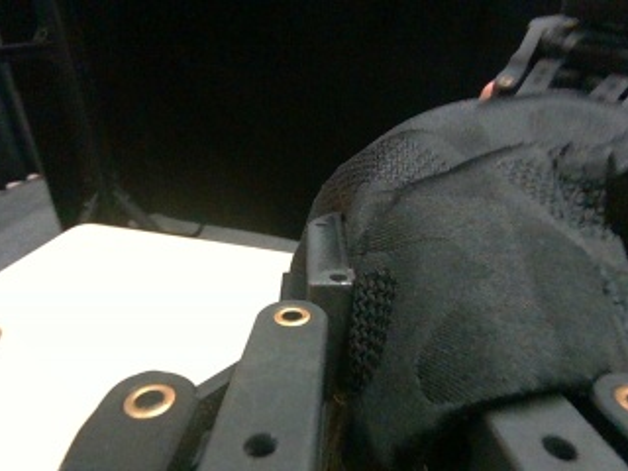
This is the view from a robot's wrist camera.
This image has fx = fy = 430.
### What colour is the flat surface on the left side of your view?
The flat surface on the left is white.

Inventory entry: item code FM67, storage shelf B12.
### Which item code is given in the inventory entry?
The item code given is FM67.

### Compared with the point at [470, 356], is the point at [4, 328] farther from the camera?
yes

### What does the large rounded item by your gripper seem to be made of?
Fabric, with some mesh-like parts.

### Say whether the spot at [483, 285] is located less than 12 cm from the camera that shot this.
yes

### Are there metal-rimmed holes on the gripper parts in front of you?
Yes, there are.

